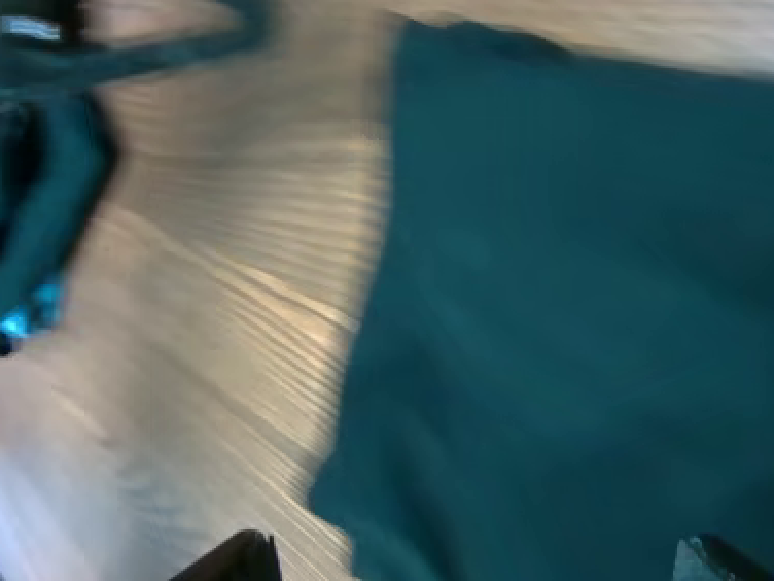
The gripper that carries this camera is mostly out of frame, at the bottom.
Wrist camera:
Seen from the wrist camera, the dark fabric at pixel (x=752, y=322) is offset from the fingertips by 0.08 m to the right.
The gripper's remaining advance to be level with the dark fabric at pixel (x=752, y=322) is 0.10 m.
